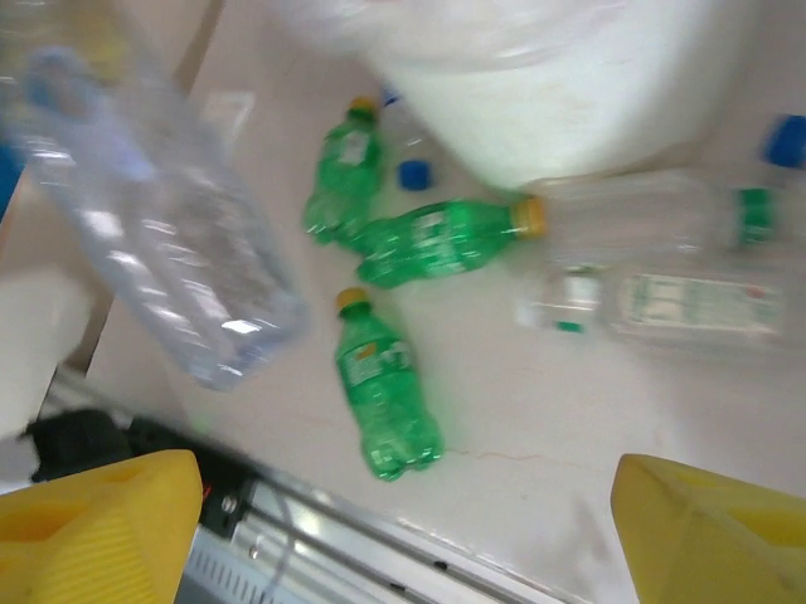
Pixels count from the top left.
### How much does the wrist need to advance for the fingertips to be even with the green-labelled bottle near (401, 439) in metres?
The gripper's remaining advance to be level with the green-labelled bottle near (401, 439) is 0.206 m.

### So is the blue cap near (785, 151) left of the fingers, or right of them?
To center on the blue cap near (785, 151), the arm must translate right.

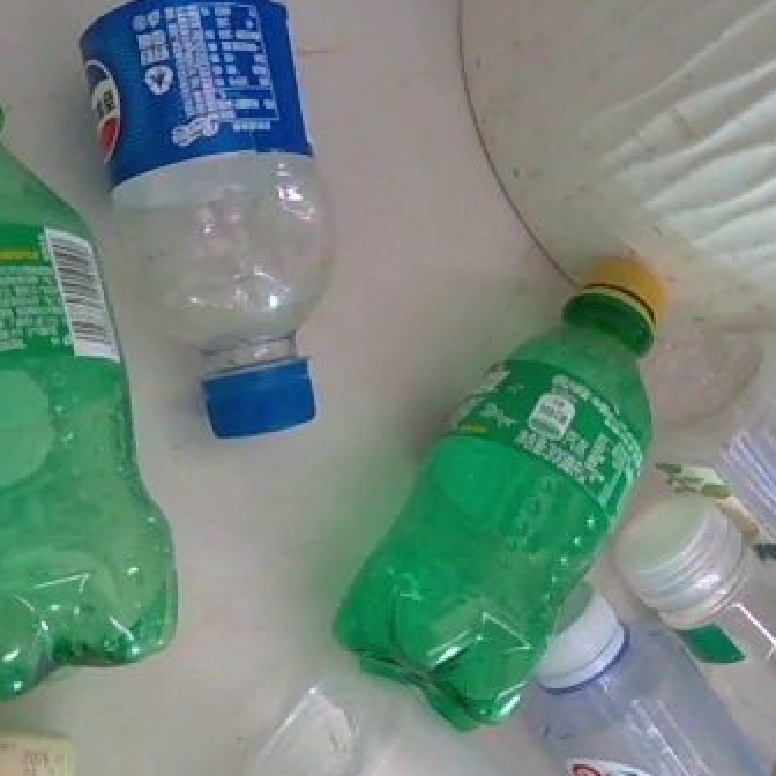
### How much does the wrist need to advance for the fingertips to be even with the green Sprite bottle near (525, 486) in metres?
The gripper's remaining advance to be level with the green Sprite bottle near (525, 486) is 0.151 m.

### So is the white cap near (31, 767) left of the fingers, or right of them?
To center on the white cap near (31, 767), the arm must translate left.

